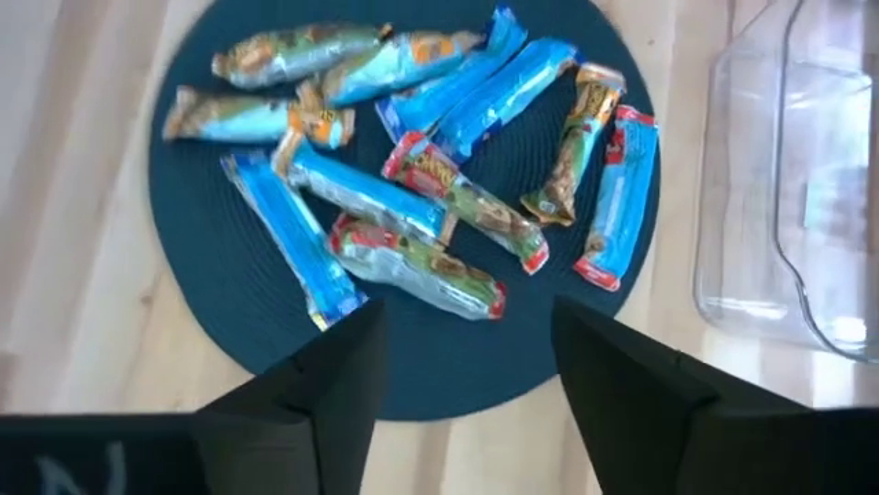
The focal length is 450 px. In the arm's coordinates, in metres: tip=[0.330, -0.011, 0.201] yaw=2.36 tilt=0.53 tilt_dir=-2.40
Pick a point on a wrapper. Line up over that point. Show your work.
Wrapper: pixel (602, 266)
Going straight down, the gripper lands at: (442, 320)
Error right in the picture ≈ 0.111 m
Error up in the picture ≈ 0.038 m
Picture right, in the arm's axes = (cos(yaw), sin(yaw)) = (cos(2.36), sin(2.36)) = (-0.710, 0.704)
Picture up, in the arm's axes = (-sin(yaw), cos(yaw)) = (-0.704, -0.710)
Move = error right * picture right + error up * picture up = 0.111 * (-0.710, 0.704) + 0.038 * (-0.704, -0.710) = (-0.106, 0.051) m
Goal = tip + move = (0.330, -0.011) + (-0.106, 0.051) = (0.224, 0.040) m
Length of the move = sqrt((-0.106)^2 + 0.051^2) = 0.118 m
Lined up already (within 0.02 m)? 0.118 >= 0.02, so no
